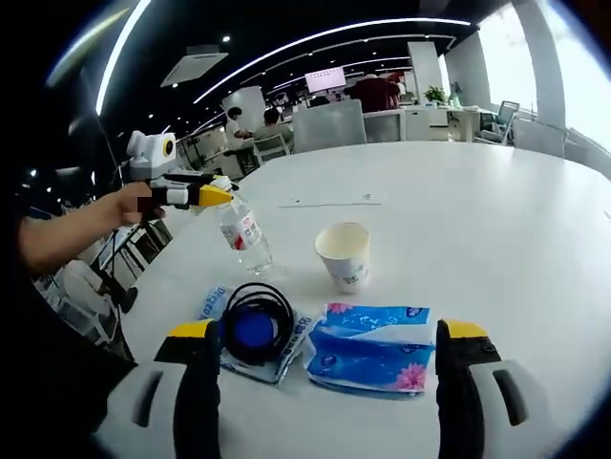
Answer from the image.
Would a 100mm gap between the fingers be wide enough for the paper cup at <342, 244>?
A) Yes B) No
A
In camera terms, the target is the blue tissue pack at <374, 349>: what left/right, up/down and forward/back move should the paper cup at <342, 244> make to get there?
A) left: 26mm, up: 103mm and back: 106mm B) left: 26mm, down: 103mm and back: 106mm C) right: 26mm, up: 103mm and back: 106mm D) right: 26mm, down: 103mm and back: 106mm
D
